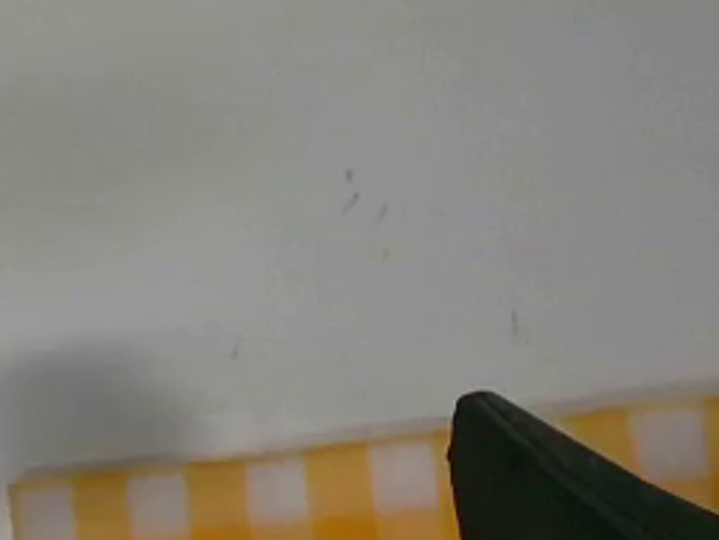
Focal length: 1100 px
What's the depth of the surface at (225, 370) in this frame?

~47.0 centimeters

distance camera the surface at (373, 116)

~48.2 centimeters

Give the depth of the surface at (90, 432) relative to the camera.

~47.1 centimeters

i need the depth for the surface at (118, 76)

~49.7 centimeters

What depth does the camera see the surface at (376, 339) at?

~46.6 centimeters

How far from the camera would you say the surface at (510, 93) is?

~47.8 centimeters

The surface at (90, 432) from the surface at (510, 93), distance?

~23.1 centimeters

